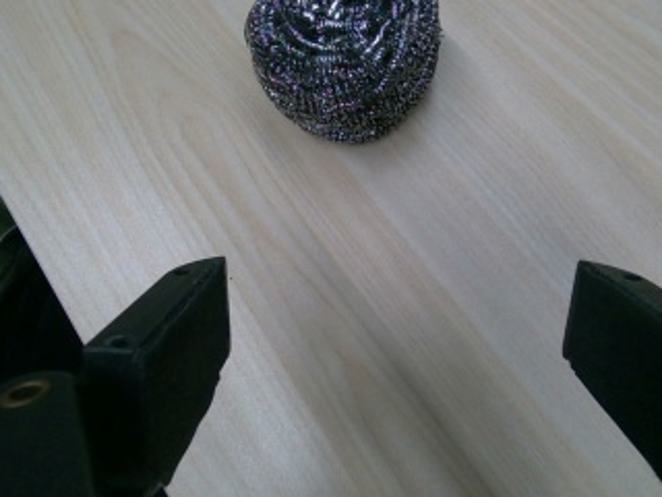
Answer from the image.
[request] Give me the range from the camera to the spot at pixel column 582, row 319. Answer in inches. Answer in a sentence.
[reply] In this image, the depth of the spot at pixel column 582, row 319 is roughly 3.4 in.
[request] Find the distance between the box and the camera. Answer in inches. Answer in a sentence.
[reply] No box in view, so I can't say.
